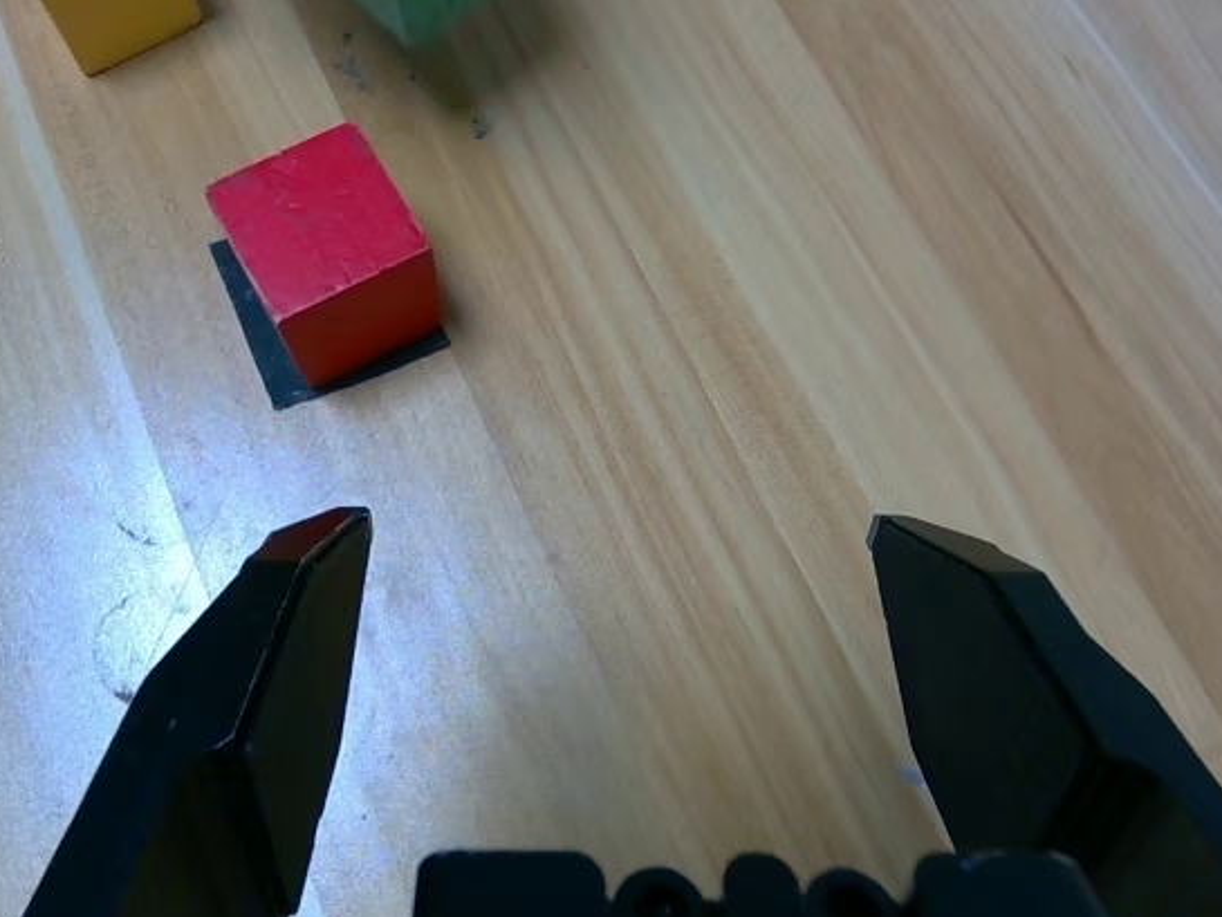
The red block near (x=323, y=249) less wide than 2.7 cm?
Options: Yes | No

No

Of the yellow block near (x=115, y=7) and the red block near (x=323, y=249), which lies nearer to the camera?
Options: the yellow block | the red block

the red block

